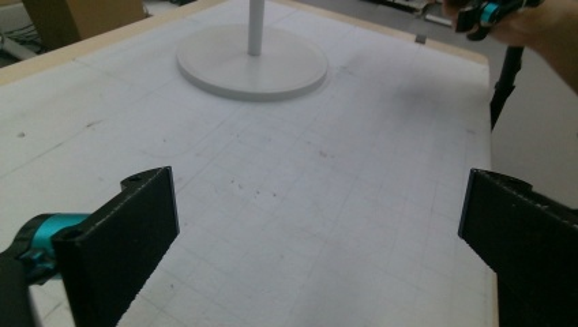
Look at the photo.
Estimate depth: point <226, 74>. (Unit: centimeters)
~36.7 cm
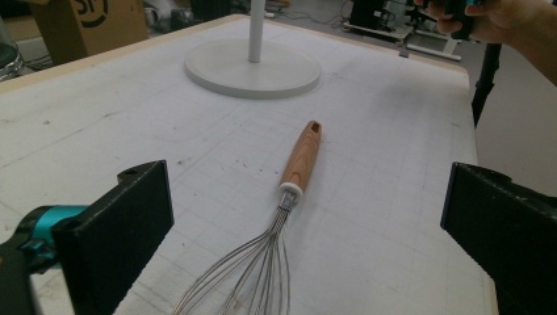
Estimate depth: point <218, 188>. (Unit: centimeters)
~24.4 cm
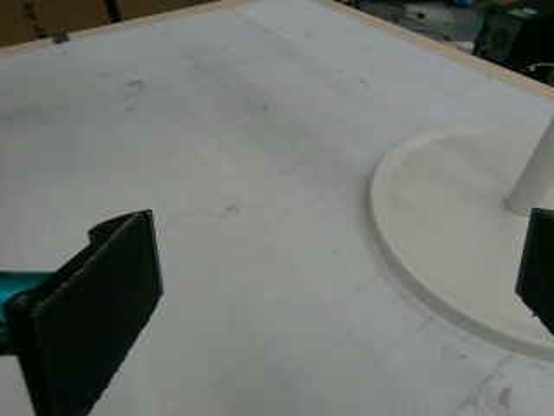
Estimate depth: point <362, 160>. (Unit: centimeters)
~31.2 cm
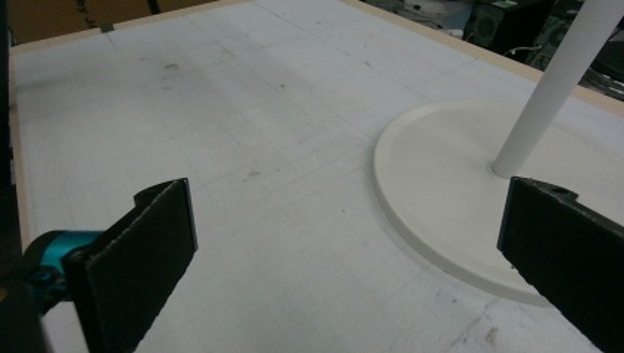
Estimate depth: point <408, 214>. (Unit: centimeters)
~22.5 cm
